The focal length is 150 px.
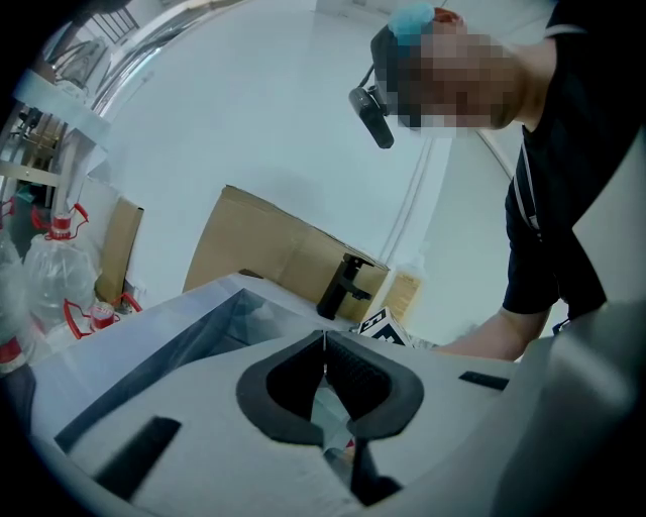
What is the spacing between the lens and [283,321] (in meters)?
0.317

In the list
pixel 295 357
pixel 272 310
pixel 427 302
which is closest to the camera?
pixel 295 357

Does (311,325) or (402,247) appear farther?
(402,247)

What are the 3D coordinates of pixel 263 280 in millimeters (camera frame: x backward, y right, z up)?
(-406, -164, -64)

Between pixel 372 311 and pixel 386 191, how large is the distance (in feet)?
1.372

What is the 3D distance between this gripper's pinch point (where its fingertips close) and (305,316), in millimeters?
232

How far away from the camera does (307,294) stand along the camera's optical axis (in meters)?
0.455

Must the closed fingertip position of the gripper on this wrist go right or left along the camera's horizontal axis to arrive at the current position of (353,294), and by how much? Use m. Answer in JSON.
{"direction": "right", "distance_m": 0.048}

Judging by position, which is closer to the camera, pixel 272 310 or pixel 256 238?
pixel 272 310

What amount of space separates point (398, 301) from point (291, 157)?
560 mm

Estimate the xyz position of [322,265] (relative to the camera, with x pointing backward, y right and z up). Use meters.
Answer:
(-0.460, -0.001, -0.024)

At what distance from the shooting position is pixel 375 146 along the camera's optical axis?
0.491 m

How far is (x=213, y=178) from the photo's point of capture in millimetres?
419

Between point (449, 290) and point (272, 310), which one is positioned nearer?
point (272, 310)

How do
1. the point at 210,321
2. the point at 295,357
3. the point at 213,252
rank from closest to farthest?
1. the point at 295,357
2. the point at 210,321
3. the point at 213,252

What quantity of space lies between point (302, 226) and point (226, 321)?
1.052 feet

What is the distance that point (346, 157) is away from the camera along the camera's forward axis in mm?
478

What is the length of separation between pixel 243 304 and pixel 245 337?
8.8cm

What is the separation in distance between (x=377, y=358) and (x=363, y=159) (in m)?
0.600

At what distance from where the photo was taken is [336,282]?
0.370 m

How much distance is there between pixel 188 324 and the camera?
0.133 meters

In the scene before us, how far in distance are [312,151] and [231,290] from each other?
489 millimetres

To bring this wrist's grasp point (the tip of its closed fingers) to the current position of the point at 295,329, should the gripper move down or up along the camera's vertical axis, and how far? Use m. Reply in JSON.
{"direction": "down", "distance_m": 0.111}

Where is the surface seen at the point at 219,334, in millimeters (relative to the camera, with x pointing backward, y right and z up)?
(-252, -208, -157)

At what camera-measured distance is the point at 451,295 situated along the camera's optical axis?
77.2 centimetres

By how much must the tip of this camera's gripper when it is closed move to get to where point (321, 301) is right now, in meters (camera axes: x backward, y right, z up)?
(-0.275, -0.012, -0.062)

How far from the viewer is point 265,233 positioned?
44.0 centimetres
